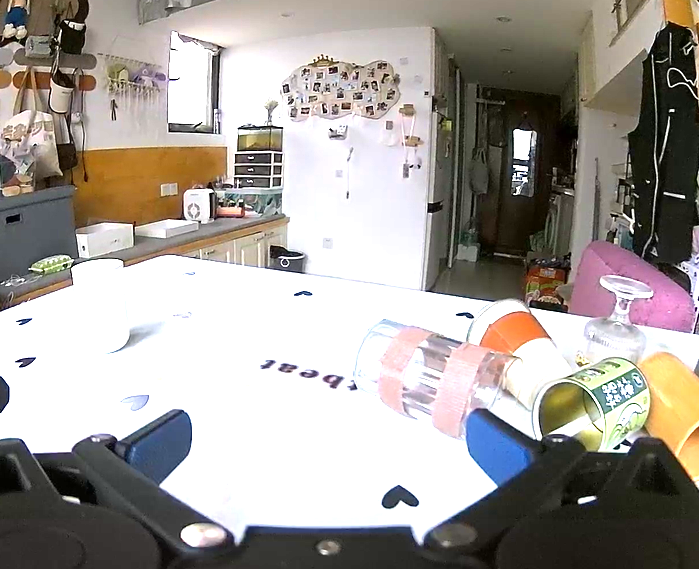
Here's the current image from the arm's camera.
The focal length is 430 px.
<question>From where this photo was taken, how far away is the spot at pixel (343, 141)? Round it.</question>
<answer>3.0 metres.</answer>
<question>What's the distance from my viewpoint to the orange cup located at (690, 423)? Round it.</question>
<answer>Roughly 0.2 metres from the viewpoint.</answer>
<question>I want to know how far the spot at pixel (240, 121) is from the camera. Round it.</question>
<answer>3.2 metres or so.</answer>
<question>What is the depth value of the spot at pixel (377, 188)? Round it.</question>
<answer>I'd estimate 3.0 metres.</answer>
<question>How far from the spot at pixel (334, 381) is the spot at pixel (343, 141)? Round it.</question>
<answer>~2.8 metres</answer>
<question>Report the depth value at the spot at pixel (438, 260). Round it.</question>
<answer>Approximately 3.5 metres.</answer>
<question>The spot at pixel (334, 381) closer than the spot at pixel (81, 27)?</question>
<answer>yes</answer>
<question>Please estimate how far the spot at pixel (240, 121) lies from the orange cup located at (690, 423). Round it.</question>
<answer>Approximately 3.5 metres.</answer>
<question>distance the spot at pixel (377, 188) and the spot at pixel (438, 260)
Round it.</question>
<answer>Roughly 0.9 metres in a straight line.</answer>
